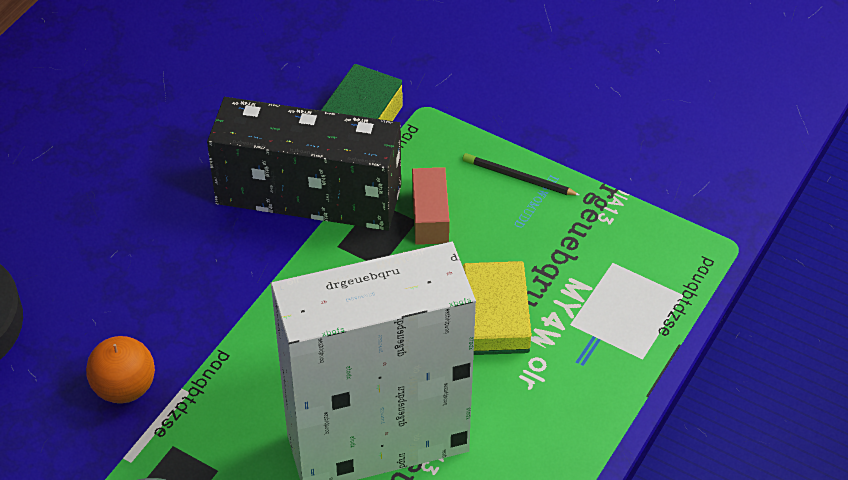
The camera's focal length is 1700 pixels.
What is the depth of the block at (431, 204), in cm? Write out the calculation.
Actual size ≈ 3.3 cm
Edges: (413, 206), (447, 204)
Size in the image = √((447 - 413)² + (206 - 204)²) = 34 px
Distance = focal length × actual size / size in the image = 1700 × 3.3 / 34 = 165.0 cm
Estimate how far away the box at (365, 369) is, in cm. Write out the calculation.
Actual size ≈ 16.6 cm
Edges: (282, 388), (473, 345)
Size in the image = √((473 - 282)² + (388 - 345)²) = 196 px
Distance = focal length × actual size / size in the image = 1700 × 16.6 / 196 = 144.0 cm
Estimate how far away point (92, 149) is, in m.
1.760
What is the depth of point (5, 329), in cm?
157.4
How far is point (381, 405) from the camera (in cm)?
142.9
